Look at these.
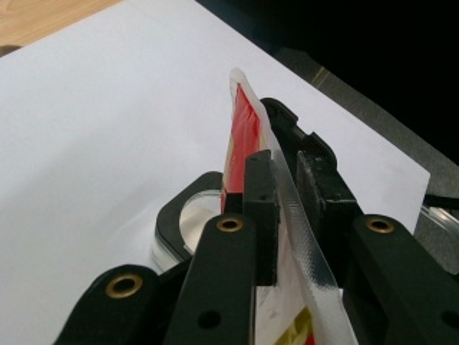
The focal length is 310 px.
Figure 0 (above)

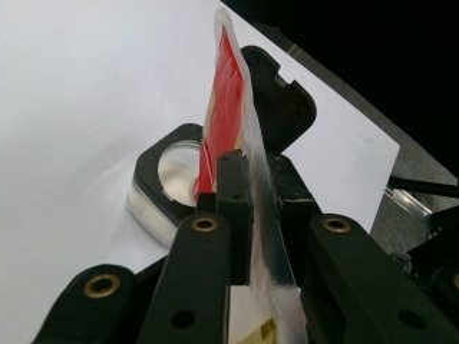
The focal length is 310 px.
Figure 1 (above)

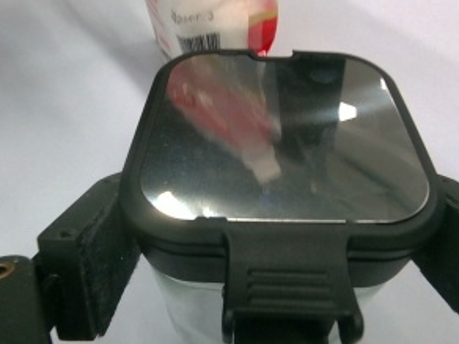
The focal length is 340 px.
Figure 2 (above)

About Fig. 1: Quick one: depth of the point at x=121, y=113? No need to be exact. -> The distance from the camera to the point at x=121, y=113 is 33 cm.
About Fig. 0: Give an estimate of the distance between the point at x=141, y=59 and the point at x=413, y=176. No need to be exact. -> In the real scene, the point at x=141, y=59 and the point at x=413, y=176 are separated by 40 cm, point to point.
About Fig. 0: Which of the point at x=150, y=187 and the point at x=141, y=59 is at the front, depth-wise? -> Out of the point at x=150, y=187 and the point at x=141, y=59, closest to the camera is the point at x=150, y=187.
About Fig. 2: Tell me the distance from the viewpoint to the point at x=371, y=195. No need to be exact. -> The camera is separated from the point at x=371, y=195 by 7 cm.
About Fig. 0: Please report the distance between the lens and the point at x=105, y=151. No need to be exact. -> The point at x=105, y=151 appears at a camera distance of 33 cm.
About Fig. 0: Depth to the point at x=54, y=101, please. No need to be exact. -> From where the picture was taken, the point at x=54, y=101 is about 34 cm away.
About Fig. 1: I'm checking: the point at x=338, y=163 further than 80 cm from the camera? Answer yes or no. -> No.
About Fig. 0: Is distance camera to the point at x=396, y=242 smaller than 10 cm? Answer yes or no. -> Yes.
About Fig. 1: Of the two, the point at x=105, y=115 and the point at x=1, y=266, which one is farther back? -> As for the point at x=105, y=115 and the point at x=1, y=266, the farther away is the point at x=105, y=115.
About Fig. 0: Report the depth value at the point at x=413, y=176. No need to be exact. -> From the lens, the point at x=413, y=176 is about 43 cm away.
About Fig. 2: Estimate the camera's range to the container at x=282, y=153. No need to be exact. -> The container at x=282, y=153 lies at roughly 8 cm from the camera.
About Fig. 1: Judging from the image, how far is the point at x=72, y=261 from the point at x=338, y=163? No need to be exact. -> The distance of the point at x=72, y=261 from the point at x=338, y=163 is about 33 cm.
